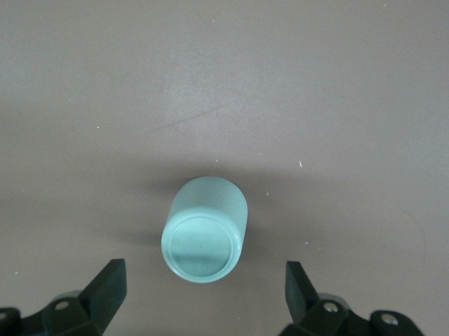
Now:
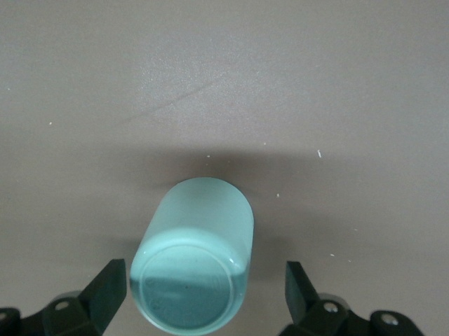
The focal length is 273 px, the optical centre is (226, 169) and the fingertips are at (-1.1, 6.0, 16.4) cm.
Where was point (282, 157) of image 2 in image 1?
[272, 165]
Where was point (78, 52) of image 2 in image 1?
[124, 76]
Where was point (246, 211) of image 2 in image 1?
[243, 203]
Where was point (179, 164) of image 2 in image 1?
[193, 166]
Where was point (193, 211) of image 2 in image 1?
[207, 197]
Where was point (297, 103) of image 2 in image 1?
[286, 126]
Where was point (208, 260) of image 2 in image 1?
[218, 229]
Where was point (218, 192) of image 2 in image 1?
[224, 186]
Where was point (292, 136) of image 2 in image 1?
[281, 150]
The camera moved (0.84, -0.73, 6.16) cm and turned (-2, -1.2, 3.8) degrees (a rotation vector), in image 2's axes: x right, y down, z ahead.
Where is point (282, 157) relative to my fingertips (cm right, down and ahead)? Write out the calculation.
Match in image 1: (272, 165)
Lens distortion: small
Corrected for the turn = (272, 165) rotated by (2, 1.2, -3.8) degrees = (277, 152)
Parallax in x = 277 - 282 = -5 px, too small to triangulate
Estimated depth ≈ 19.6 cm
Right of the camera = (x - centre x) × depth / focal length = (282 - 226) × 19.6 / 273 = 4.0 cm
Down from the camera = (y - centre y) × depth / focal length = (157 - 169) × 19.6 / 273 = -0.9 cm
Offset = (right, down, depth) - fingertips = (4.0, -0.9, 19.6) - (-1.1, 6.0, 16.4) = (5.1, -6.9, 3.2) cm
Between the fingers? no
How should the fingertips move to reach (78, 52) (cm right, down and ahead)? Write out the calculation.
Match in image 1: (124, 76)
Lens distortion: small
Corrected for the turn = (124, 76) rotated by (2, 1.2, -3.8) degrees = (123, 73)
Parallax in x = 123 - 78 = 45 px
Pixels from centre = 123 - 226 = -103 px
Depth = (focal length × move right - pixels from centre × move ahead) / parallax = (273 × 0.84 - (-103) × 6.16) / 45 = (229.32 - (-634.48)) / 45 = 863.8 / 45 = 19.2 cm
Right of the camera ≈ -10.6 cm
Down from the camera ≈ -8.3 cm
Offset = (right, down, depth) - fingertips = (-10.6, -8.3, 19.2) - (-1.1, 6.0, 16.4) = (-9.5, -14.3, 2.8) cm
Between the fingers? no
